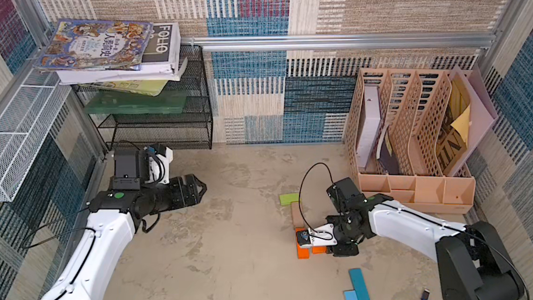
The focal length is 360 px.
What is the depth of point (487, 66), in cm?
100.8
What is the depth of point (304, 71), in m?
1.06
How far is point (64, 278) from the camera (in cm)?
47.0
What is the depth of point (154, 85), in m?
0.84
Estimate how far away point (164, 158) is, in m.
0.78
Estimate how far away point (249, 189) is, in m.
1.13
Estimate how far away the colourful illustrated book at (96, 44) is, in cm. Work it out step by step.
Opposite edges: (45, 43), (148, 45)
Physical size ≈ 23.7 cm
Size in the image = sqrt((148 - 45)^2 + (45 - 43)^2) = 103 px
Depth = focal length * physical size / size in the image = 360 * 23.7 / 103 = 82.8 cm
